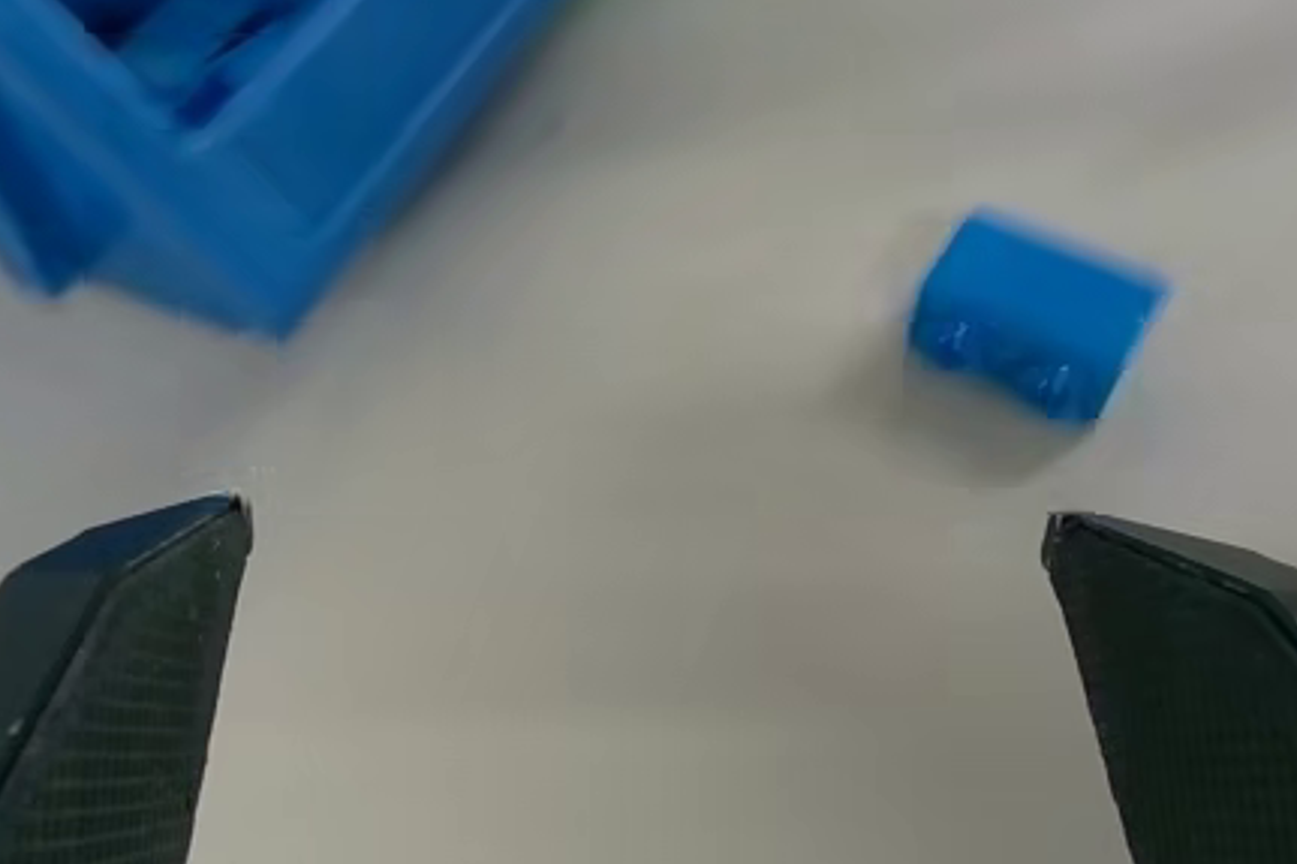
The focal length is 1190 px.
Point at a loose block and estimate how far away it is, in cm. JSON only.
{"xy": [1039, 311], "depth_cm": 17.7}
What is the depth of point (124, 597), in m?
0.07
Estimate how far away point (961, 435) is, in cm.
18.2
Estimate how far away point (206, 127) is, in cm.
17.6
